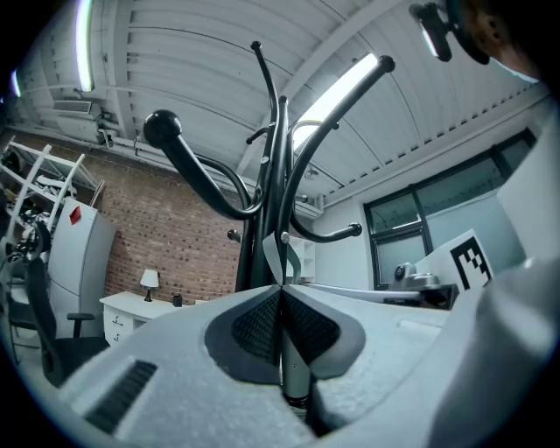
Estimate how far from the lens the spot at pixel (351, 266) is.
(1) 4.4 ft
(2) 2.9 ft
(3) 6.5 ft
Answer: 3
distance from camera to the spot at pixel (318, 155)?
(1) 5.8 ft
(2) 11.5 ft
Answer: 1
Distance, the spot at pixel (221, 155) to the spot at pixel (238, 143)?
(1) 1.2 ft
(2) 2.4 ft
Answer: 1
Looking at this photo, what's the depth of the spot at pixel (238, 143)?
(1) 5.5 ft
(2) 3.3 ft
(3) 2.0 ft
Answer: 1
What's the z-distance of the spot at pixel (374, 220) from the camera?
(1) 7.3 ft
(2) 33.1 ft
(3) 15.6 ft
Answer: 1
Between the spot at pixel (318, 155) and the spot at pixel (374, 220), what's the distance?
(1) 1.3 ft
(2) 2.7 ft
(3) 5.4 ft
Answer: 3
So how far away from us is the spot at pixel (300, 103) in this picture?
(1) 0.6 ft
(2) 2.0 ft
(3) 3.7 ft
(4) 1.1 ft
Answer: 3
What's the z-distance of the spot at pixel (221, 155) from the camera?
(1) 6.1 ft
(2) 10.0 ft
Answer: 1
